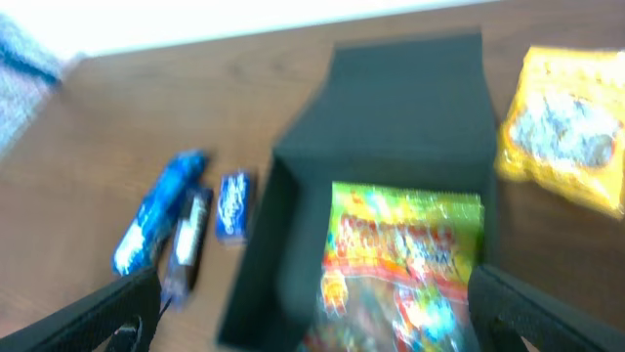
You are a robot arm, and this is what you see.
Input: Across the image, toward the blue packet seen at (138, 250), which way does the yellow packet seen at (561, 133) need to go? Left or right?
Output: left
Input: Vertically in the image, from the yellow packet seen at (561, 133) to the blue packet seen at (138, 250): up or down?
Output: down
